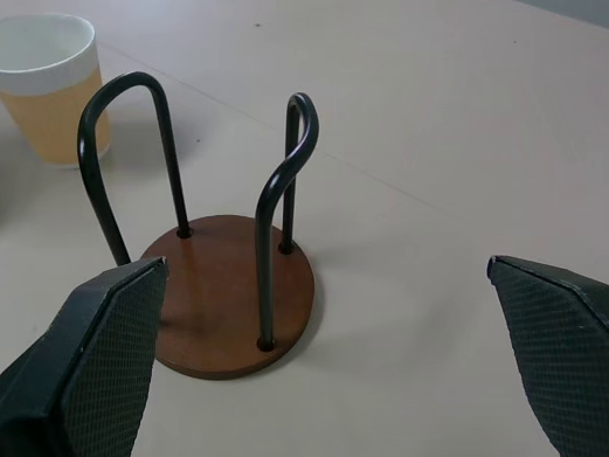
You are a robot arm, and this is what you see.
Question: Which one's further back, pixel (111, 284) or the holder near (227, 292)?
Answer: The holder near (227, 292).

